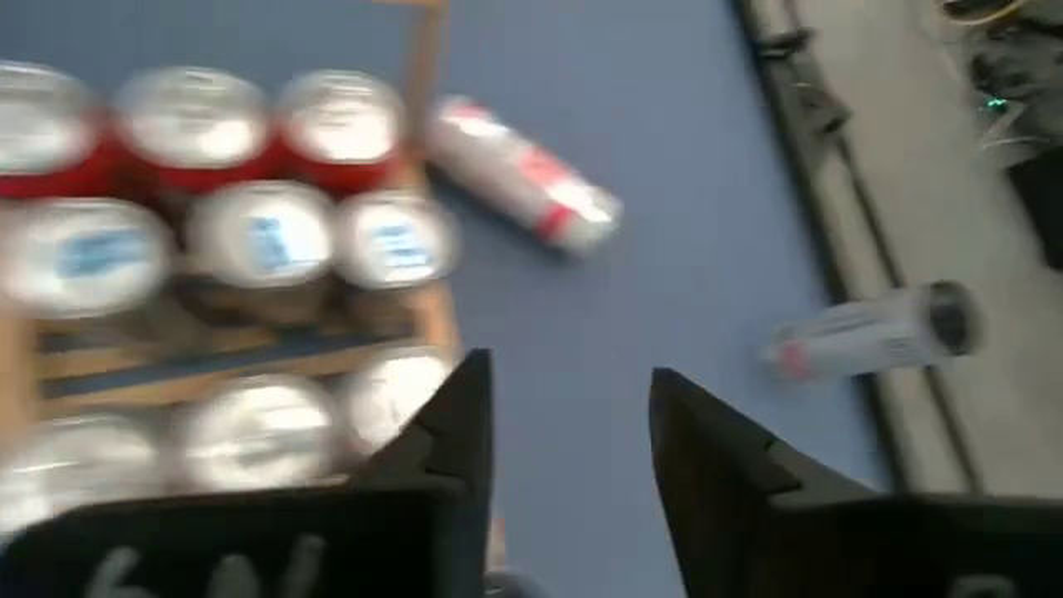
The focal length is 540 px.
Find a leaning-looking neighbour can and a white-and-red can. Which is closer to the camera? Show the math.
Leaning-looking neighbour can: pixel (256, 442), depth ~ 23.2 cm
White-and-red can: pixel (341, 108), depth ~ 28.3 cm
Compare the depths: 23.2 < 28.3
Closer: leaning-looking neighbour can
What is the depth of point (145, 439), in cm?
21.7
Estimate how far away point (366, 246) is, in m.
0.261
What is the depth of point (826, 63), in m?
2.148
